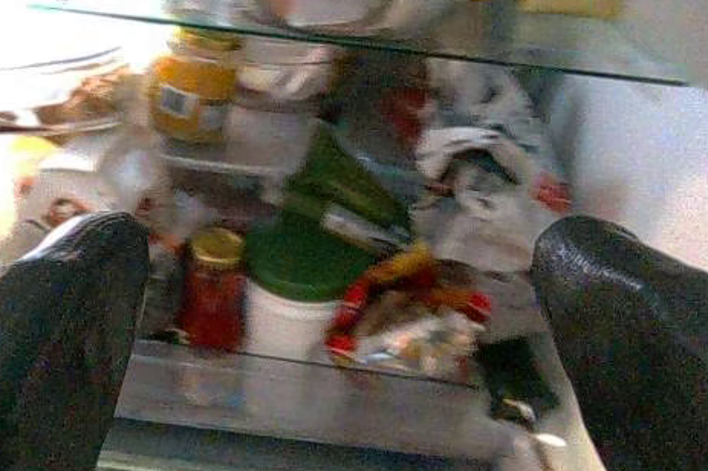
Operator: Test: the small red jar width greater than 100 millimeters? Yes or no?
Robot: no
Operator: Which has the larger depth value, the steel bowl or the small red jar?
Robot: small red jar
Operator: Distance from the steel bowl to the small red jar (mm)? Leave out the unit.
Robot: 231
